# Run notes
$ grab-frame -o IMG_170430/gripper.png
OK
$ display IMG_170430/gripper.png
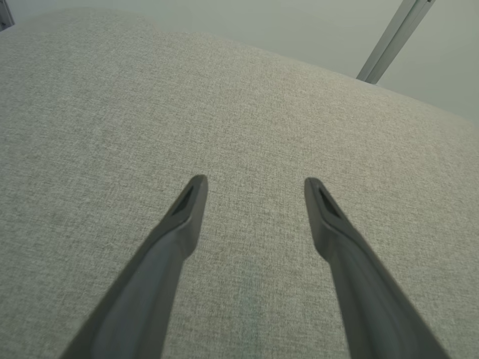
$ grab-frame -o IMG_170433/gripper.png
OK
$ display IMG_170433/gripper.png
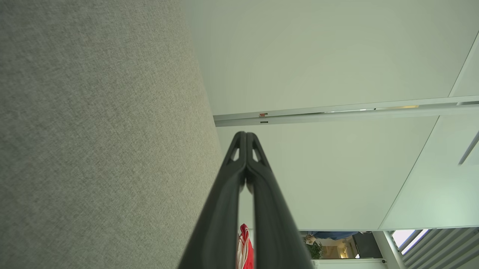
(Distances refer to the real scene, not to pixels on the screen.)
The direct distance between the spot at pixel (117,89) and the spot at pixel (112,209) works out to 4.1 in.
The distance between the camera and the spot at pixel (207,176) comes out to 14.3 in.
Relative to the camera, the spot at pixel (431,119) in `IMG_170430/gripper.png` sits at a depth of 12.7 in.
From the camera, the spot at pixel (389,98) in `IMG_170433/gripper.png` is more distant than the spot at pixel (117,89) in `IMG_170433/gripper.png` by 21.3 in.
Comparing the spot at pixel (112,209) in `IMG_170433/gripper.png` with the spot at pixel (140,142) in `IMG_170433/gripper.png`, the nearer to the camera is the spot at pixel (112,209) in `IMG_170433/gripper.png`.
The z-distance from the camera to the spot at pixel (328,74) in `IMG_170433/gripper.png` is 26.4 in.
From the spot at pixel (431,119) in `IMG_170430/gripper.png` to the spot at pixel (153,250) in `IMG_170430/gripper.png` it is 15.7 in.
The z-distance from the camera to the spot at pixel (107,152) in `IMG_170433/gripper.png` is 5.9 in.
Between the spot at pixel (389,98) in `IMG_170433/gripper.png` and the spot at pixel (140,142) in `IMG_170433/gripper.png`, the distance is 34.3 in.
